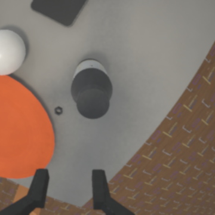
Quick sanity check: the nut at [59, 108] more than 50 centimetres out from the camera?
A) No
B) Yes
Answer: A)
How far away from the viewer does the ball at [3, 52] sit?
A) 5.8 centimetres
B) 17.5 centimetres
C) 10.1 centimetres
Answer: B)
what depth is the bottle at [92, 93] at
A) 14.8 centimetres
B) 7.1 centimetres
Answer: A)
